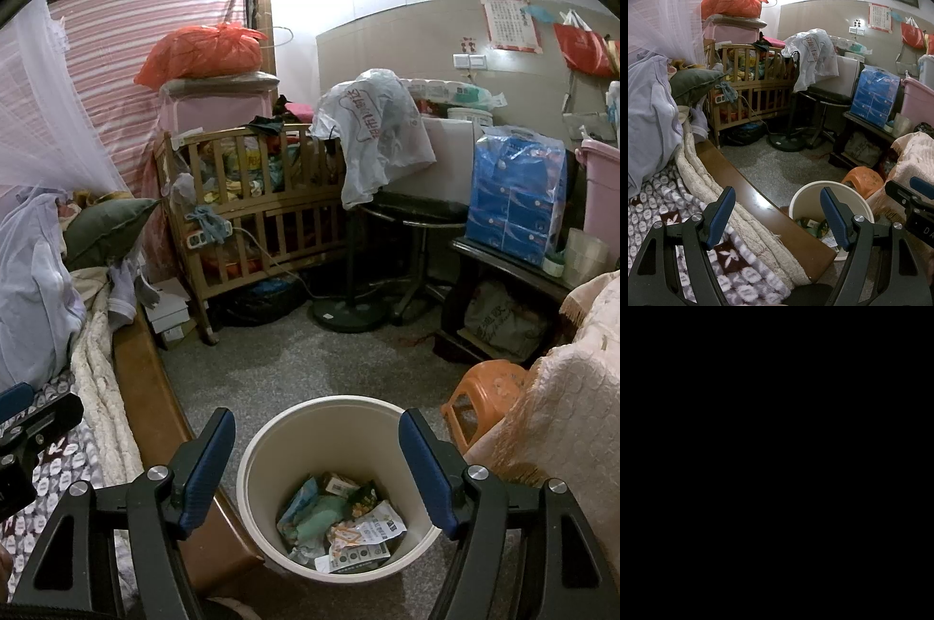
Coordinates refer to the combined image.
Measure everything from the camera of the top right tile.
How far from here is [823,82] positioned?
106.7cm

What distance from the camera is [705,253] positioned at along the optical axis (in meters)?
0.052

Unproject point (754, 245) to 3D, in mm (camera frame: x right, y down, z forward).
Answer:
(-38, 135, 179)

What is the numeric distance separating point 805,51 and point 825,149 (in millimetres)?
864

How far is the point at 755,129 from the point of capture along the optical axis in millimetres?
1187

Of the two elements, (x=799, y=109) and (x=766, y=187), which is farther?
(x=799, y=109)

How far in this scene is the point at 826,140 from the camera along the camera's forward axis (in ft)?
4.789

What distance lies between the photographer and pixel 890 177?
405mm

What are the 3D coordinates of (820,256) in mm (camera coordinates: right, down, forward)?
(67, 172, 191)

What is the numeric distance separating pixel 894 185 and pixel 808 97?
1062 mm

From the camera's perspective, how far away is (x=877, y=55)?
2.948 ft

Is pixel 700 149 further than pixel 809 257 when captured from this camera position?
Yes

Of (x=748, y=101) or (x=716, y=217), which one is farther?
(x=748, y=101)

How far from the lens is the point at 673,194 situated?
9.40 inches

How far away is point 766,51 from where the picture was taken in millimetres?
855

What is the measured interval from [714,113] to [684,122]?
58.8 cm

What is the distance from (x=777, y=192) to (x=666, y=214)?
68.6 cm
